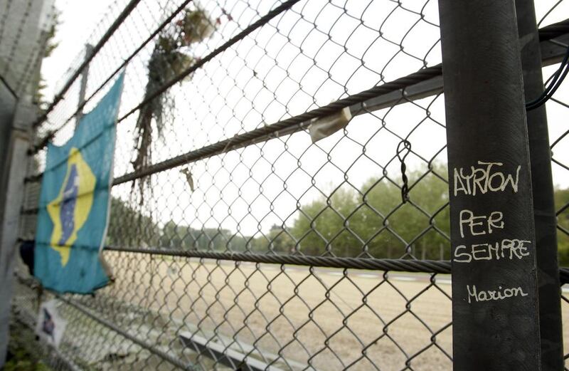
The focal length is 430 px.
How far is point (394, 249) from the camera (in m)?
1.019
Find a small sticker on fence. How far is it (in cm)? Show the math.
Position in the image: (50, 323)
Edge pixels: (47, 301), (53, 345)
Size in pixels = sqrt((53 - 47)^2 + (345 - 301)^2) = 44 px
Real size: about 22.5 cm
Depth = focal length * real size / size in pixels = 430 * 22.5 / 44 = 219.9 cm
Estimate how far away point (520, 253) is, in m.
0.705
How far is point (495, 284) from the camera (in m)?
0.706
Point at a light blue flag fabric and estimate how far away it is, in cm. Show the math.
Position in the image: (78, 203)
Edge pixels: (61, 290), (123, 72)
Size in pixels = sqrt((123 - 61)^2 + (290 - 72)^2) = 227 px
Real size: about 102.5 cm
Depth = focal length * real size / size in pixels = 430 * 102.5 / 227 = 194.2 cm
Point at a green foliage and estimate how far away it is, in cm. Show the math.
Position in the image: (162, 73)
Edge pixels: (141, 201), (198, 8)
Size in pixels = sqrt((198 - 141)^2 + (201 - 8)^2) = 201 px
Real size: about 85.3 cm
Depth = focal length * real size / size in pixels = 430 * 85.3 / 201 = 182.5 cm
